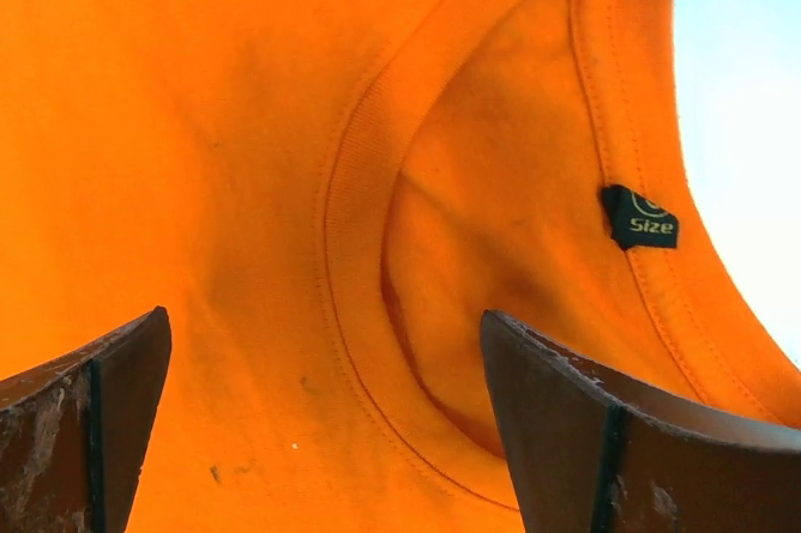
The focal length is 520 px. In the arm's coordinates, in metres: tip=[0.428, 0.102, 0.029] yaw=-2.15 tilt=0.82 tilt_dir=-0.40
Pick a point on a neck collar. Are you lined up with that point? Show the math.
Neck collar: pixel (357, 246)
Going straight down, the gripper lands at: (332, 313)
Offset right in the picture ≈ 0.008 m
Offset up in the picture ≈ 0.021 m
Picture right, in the arm's axes = (cos(yaw), sin(yaw)) = (cos(-2.15), sin(-2.15)) = (-0.547, -0.837)
Picture up, in the arm's axes = (-sin(yaw), cos(yaw)) = (0.837, -0.547)
Move = offset right * picture right + offset up * picture up = 0.008 * (-0.547, -0.837) + 0.021 * (0.837, -0.547) = (0.013, -0.018) m
New position = tip + move = (0.428, 0.102) + (0.013, -0.018) = (0.441, 0.084) m
Length of the move = sqrt(0.013^2 + (-0.018)^2) = 0.022 m
Lined up (within 0.02 m)? 0.022 >= 0.02, so no
